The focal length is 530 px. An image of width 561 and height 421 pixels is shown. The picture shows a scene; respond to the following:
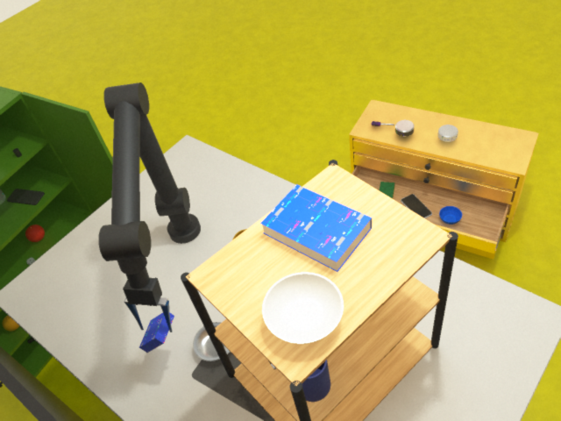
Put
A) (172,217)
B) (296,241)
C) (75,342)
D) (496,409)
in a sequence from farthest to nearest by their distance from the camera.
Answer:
(172,217) → (75,342) → (496,409) → (296,241)

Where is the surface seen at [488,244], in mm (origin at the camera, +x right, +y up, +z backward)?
(866, -140, -2197)

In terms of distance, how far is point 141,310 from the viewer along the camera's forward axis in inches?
58.73

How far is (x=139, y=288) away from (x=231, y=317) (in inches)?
12.73

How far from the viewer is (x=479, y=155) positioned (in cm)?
225.8

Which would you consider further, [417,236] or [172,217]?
[172,217]

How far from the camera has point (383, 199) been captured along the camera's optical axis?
1066 mm

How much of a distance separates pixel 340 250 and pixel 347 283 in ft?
0.200

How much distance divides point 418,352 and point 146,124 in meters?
0.872

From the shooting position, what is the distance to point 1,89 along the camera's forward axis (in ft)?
6.350

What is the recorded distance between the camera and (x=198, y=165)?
6.121 ft

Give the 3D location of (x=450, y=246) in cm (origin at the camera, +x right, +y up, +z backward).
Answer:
(31.9, -6.7, -99.2)

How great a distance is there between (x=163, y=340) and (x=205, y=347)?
159mm

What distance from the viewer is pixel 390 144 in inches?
93.79

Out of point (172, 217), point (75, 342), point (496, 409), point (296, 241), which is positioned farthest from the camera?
point (172, 217)

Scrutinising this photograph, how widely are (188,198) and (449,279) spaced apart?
818 millimetres

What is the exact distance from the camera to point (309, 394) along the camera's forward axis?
1.000 m

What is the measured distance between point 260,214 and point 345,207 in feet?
2.210

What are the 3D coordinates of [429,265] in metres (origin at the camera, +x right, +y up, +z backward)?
(0.412, -0.151, -1.458)

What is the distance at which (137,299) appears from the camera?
1.194 m

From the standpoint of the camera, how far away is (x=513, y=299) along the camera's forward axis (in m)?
1.354

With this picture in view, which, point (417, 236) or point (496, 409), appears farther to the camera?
point (496, 409)

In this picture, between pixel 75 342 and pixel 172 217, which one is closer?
pixel 75 342
